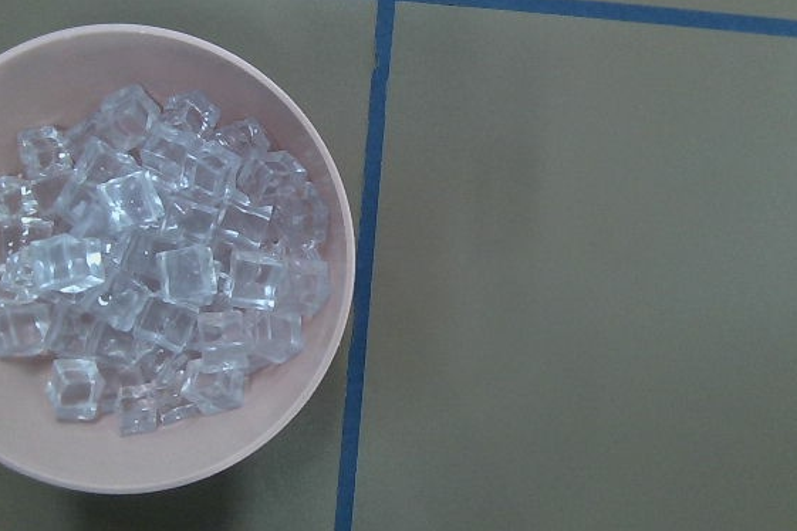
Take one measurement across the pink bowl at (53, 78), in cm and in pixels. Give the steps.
Real size ≈ 20.0 cm
Edge pixels: (128, 24), (128, 491)
Size in pixels = 491 - 24 = 467 px
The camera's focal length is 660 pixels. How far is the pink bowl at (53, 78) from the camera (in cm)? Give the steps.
Distance = focal length × real size / size in pixels = 660 × 20.0 / 467 = 28.3 cm
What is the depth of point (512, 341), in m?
0.383
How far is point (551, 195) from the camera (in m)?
0.382
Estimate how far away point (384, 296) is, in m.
0.381
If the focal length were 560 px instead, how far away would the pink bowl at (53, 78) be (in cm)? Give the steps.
Distance = focal length × real size / size in pixels = 560 × 20.0 / 467 = 24.0 cm
